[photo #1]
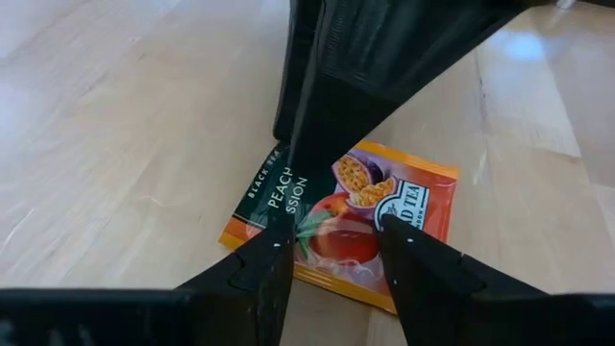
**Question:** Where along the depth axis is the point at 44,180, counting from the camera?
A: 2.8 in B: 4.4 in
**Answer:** B

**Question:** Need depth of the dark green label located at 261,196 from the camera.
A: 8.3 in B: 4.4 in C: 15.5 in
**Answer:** B

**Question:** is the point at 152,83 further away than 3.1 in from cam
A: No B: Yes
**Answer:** B

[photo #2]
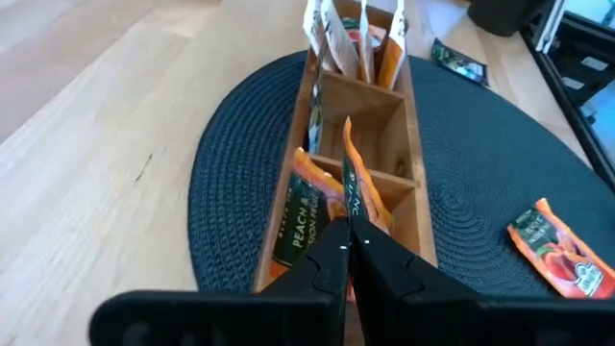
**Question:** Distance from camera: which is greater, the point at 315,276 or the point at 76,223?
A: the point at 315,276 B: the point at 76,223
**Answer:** B

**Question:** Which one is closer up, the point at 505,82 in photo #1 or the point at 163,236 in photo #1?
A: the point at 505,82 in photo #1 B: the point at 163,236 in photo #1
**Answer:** B

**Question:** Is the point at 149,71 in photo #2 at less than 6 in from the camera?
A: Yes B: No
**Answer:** B

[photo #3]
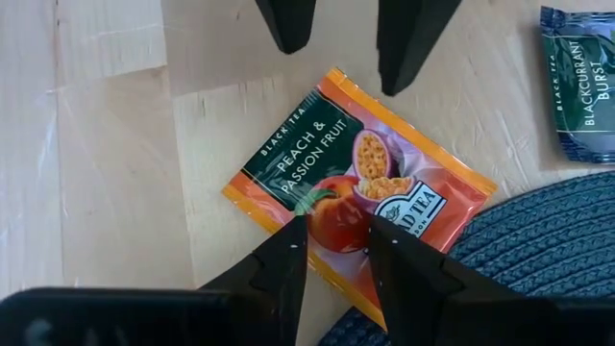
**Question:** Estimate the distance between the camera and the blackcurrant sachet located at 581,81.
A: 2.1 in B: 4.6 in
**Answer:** B

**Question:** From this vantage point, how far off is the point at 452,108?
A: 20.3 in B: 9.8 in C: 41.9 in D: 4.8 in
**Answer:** D

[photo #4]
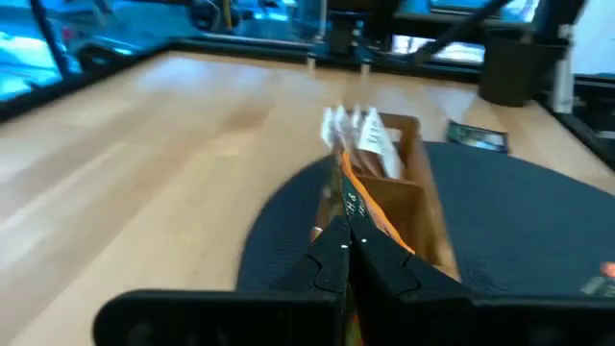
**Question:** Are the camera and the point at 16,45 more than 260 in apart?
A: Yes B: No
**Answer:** B

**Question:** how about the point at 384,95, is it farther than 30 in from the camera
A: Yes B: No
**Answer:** B

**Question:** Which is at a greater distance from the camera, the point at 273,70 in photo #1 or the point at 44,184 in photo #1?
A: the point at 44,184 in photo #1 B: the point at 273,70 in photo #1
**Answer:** B

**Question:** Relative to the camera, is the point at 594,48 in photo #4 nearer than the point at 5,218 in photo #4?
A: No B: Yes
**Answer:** A

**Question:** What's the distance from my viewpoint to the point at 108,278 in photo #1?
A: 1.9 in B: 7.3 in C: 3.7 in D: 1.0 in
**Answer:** C

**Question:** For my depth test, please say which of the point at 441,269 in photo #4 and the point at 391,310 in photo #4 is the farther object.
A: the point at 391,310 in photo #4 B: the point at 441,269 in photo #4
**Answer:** B

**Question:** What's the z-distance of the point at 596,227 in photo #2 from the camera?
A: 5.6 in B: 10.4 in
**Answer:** B

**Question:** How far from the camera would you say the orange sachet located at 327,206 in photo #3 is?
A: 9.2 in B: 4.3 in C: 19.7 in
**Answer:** B

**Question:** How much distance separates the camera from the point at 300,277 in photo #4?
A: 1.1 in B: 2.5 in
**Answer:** B

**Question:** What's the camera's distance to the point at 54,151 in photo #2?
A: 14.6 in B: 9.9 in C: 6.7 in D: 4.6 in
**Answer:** C

